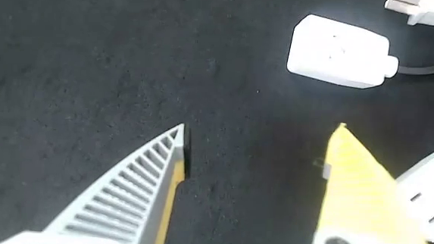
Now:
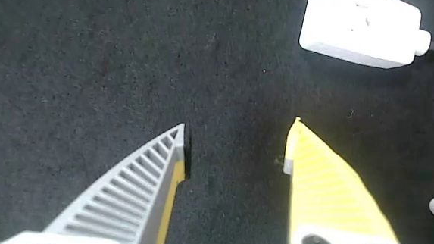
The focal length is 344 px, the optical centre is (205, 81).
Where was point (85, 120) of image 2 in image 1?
[103, 135]
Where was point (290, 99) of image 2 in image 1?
[280, 115]
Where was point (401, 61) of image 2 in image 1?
[373, 83]
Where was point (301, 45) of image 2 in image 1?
[289, 69]
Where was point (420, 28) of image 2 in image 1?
[389, 54]
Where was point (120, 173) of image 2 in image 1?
on the gripper
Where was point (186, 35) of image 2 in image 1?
[190, 60]
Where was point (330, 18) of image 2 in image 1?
[312, 47]
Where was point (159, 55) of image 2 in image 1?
[167, 78]
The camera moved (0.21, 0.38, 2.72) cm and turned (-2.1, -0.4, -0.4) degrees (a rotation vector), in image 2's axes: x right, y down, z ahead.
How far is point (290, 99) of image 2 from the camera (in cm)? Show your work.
Match in image 1: (280, 115)
Lens distortion: small
Corrected for the turn = (280, 115) rotated by (2.1, 0.4, 0.4) degrees = (282, 103)
Shift in x = 282 − 290 = -8 px, too small to triangulate
Depth ≈ 16.9 cm
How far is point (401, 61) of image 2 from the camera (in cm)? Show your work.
Match in image 1: (373, 83)
Lens distortion: small
Corrected for the turn = (373, 83) rotated by (2.1, 0.4, 0.4) degrees = (376, 72)
Shift in x = 376 − 401 = -25 px
Pixels from centre = 376 − 205 = 171 px
Depth = (focal length × move right − pixels from centre × move ahead) ÷ shift = (344 × 0.21 − 171 × 2.72) ÷ (-25) = (72.24 − 465.12) ÷ (-25) = -392.88 ÷ (-25) = 15.7 cm
